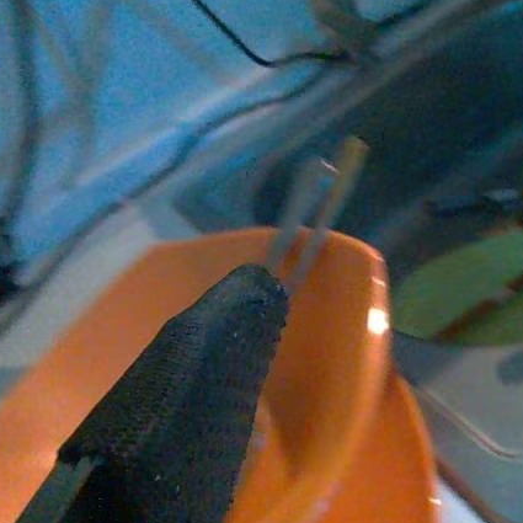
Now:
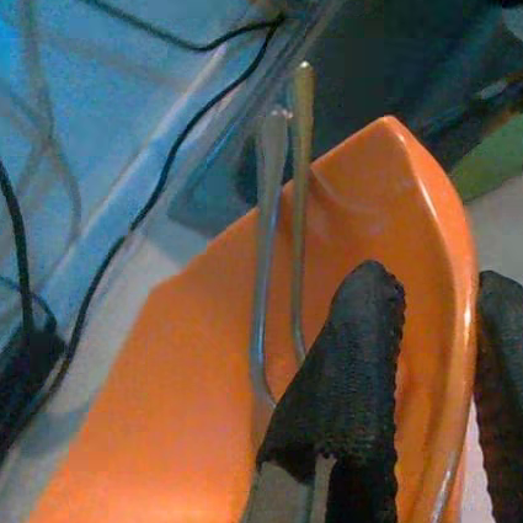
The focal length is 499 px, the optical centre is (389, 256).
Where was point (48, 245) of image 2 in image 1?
[36, 185]
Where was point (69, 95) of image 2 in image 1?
[118, 54]
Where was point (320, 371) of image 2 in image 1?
on the gripper
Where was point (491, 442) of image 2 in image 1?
on the gripper
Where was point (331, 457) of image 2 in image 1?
on the gripper
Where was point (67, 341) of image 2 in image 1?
[19, 288]
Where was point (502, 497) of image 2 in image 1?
on the gripper
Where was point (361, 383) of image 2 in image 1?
on the gripper
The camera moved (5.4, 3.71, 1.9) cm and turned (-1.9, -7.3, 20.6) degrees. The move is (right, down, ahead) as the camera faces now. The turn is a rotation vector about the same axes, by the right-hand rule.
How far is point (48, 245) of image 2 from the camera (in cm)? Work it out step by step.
Match in image 1: (36, 185)
Lens distortion: small
With the camera's turn undone = (36, 185) rotated by (1.9, 7.3, -20.6) degrees = (118, 283)
Parallax in x = 118 - 48 = 70 px
Pixels from centre = 118 - 389 = -271 px
Depth = (focal length * move right - pixels from centre * move ahead) / parallax = (499 * 5.4 - (-271) * 1.9) / 70 = (2694.6 - (-514.9)) / 70 = 3209.5 / 70 = 45.9 cm
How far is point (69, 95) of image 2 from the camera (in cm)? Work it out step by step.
Match in image 1: (118, 54)
Lens distortion: small
With the camera's turn undone = (118, 54) rotated by (1.9, 7.3, -20.6) degrees = (140, 141)
Parallax in x = 140 - 69 = 71 px
Pixels from centre = 140 - 389 = -249 px
Depth = (focal length * move right - pixels from centre * move ahead) / parallax = (499 * 5.4 - (-249) * 1.9) / 71 = (2694.6 - (-473.1)) / 71 = 3167.7 / 71 = 44.6 cm
